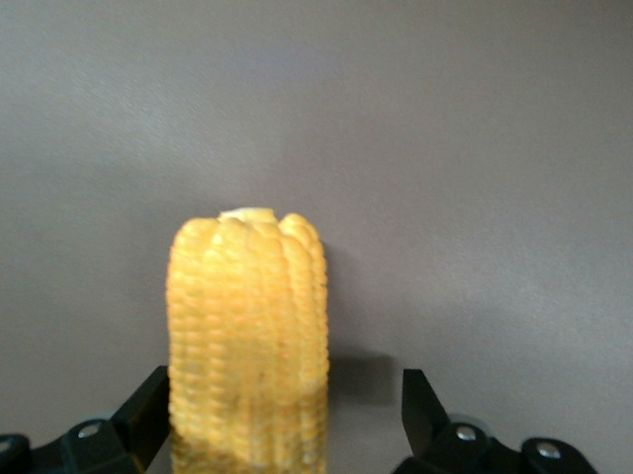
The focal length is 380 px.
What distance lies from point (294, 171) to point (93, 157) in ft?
0.26

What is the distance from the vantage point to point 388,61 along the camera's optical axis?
152 mm

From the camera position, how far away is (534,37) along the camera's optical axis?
154 mm

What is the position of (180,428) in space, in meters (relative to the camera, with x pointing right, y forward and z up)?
(-0.040, 0.111, -0.055)

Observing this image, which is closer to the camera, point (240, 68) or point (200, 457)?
point (200, 457)

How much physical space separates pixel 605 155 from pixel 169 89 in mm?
178

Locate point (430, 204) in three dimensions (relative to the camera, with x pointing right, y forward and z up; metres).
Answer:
(0.045, 0.153, 0.014)

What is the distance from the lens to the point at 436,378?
0.15 meters

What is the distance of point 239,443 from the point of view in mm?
108

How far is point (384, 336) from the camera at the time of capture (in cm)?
15.3

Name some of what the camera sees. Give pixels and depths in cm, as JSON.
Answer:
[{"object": "cob", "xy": [248, 346], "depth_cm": 10.7}]

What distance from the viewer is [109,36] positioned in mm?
148

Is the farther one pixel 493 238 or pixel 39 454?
pixel 493 238

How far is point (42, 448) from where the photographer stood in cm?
10.6

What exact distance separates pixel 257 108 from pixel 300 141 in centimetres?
2.1

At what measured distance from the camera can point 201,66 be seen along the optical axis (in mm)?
149

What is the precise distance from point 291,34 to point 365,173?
6.2 centimetres
